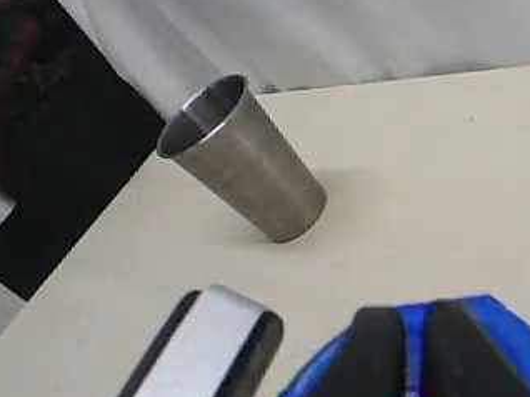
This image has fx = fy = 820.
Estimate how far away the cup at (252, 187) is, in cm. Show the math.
Physical span ≈ 13.9 cm
Opposite edges: (190, 100), (289, 239)
Apparent span = sqrt((289 - 190)^2 + (239 - 100)^2) = 171 px
Distance = focal length * physical span / apparent span = 820 * 13.9 / 171 = 66.7 cm
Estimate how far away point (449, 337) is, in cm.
10.2
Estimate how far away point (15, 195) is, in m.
0.932
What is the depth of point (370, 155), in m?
0.696
